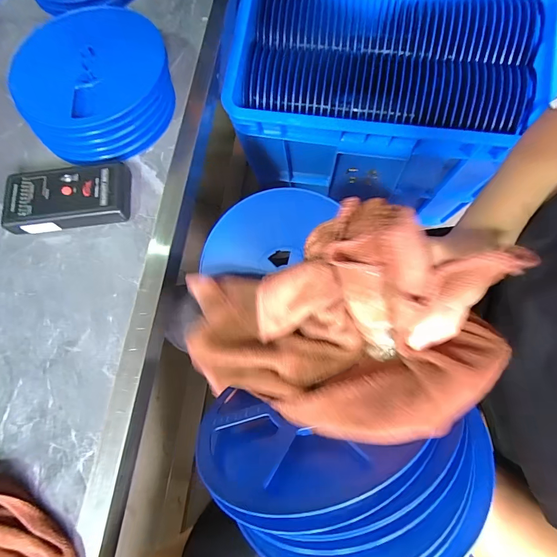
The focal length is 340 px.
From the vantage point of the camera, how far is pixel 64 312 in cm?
36.5

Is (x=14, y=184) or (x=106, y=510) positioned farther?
(x=14, y=184)

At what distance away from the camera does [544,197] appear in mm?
255

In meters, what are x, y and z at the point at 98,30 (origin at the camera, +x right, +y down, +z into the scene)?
(-0.214, -0.296, 0.423)

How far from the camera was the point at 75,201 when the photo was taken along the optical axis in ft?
1.254

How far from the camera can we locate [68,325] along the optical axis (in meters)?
0.362

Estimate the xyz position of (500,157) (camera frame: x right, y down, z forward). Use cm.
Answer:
(33.6, -18.2, 51.1)

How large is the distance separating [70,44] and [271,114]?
0.842ft

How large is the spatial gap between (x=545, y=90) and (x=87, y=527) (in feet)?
2.538

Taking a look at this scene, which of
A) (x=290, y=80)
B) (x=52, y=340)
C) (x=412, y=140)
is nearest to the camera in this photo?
(x=52, y=340)

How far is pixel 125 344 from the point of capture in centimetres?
34.7

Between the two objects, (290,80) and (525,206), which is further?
(290,80)

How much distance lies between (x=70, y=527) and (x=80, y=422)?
0.285 ft

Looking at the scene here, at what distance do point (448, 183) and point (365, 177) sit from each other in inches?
6.04

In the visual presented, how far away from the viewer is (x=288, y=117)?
513 millimetres

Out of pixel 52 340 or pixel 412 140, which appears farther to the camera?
pixel 412 140

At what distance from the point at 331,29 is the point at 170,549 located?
831 millimetres

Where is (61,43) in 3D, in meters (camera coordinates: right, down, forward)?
(-0.258, -0.279, 0.422)

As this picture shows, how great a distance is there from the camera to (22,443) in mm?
325

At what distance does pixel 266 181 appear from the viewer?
0.749 m

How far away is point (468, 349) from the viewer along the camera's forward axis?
0.652 feet

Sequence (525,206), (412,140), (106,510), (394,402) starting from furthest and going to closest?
(412,140), (106,510), (525,206), (394,402)

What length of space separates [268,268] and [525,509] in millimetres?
281
